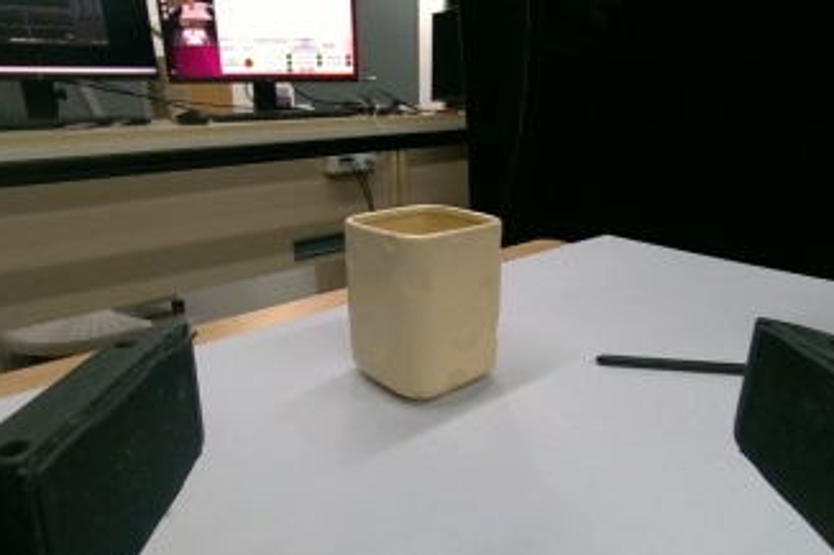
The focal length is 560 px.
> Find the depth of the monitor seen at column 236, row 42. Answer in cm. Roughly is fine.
about 170 centimetres
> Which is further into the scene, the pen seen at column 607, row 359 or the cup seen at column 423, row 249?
the pen
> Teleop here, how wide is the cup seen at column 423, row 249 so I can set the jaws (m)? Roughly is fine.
about 0.10 metres
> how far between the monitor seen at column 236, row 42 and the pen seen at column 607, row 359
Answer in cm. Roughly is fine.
about 169 centimetres
